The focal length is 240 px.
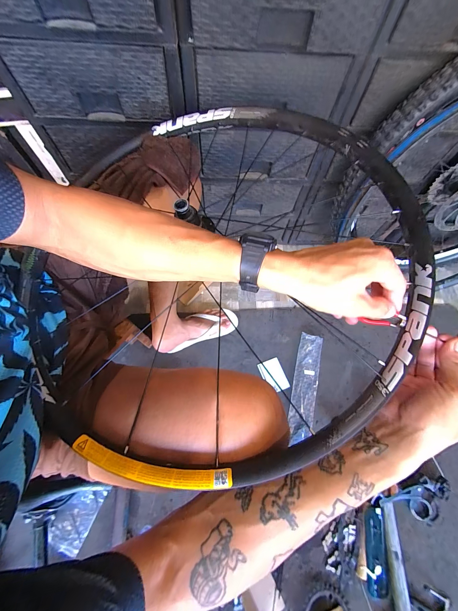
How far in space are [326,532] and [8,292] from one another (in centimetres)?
86.9

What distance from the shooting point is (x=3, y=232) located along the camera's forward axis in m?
0.213

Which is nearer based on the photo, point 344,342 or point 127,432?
point 127,432

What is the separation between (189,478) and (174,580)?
0.076 m

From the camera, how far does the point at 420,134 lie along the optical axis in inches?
20.49

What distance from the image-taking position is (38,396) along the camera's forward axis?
0.985 ft

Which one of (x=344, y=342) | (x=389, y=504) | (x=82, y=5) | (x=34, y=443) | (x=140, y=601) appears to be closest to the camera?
(x=140, y=601)

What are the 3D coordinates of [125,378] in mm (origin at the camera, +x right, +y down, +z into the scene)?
(-162, 114, 377)

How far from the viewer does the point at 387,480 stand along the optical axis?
0.226 metres

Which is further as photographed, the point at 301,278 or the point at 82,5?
the point at 82,5

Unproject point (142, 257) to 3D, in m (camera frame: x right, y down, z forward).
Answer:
(-0.092, -0.051, 0.256)

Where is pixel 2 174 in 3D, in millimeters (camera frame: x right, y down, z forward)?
(-189, -109, 202)

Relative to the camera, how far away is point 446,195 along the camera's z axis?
0.725 meters

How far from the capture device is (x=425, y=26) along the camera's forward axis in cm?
43.5

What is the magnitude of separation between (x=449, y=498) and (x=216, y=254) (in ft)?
3.092

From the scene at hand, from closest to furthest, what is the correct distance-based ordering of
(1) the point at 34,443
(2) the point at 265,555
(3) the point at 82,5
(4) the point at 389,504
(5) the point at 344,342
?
(2) the point at 265,555, (1) the point at 34,443, (3) the point at 82,5, (4) the point at 389,504, (5) the point at 344,342

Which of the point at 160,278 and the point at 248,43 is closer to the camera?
the point at 160,278

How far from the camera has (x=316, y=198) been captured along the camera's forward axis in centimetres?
79.3

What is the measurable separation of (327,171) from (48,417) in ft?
2.766

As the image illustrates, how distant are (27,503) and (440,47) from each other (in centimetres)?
129.2

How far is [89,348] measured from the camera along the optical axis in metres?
0.438

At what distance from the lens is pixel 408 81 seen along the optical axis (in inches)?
19.88

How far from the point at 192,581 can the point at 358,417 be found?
21.2 centimetres
